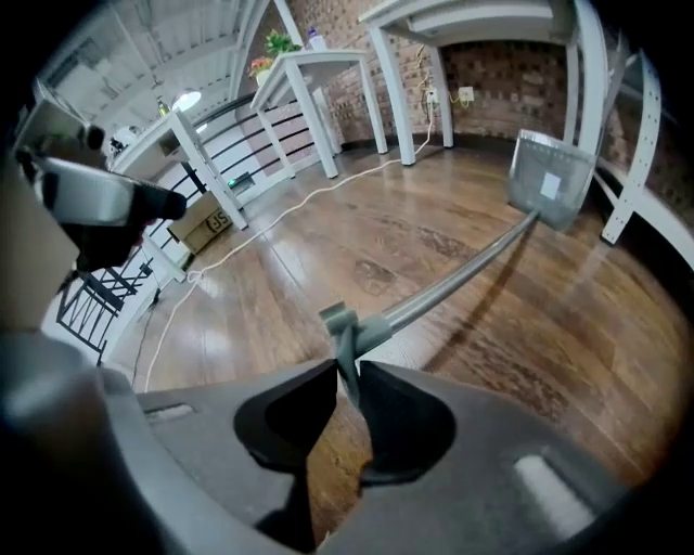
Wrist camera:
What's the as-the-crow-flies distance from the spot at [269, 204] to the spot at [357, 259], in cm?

95.8 cm

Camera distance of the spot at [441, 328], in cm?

23.5 cm

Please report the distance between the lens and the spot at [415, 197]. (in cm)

49.2 cm

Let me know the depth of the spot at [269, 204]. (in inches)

39.4 in

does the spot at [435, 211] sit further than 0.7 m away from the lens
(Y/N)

N

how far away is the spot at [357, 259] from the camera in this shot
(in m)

0.385 m

